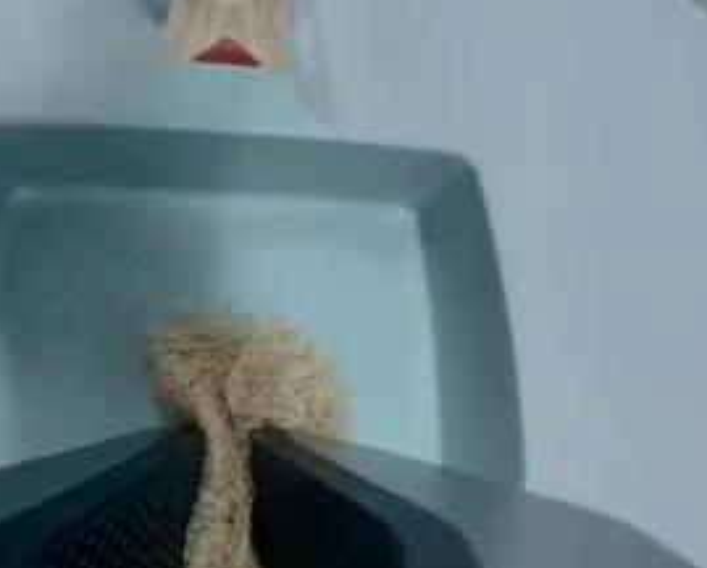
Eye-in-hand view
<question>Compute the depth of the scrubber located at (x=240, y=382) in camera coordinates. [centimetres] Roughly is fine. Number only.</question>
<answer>11</answer>
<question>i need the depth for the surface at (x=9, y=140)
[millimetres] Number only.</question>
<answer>79</answer>
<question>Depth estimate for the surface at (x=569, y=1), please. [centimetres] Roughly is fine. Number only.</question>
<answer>25</answer>
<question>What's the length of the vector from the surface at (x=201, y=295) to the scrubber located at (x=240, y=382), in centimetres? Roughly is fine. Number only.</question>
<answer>3</answer>
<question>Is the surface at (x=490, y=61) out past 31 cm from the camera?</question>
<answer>No.</answer>
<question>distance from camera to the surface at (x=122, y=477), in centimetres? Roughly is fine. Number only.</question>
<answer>7</answer>
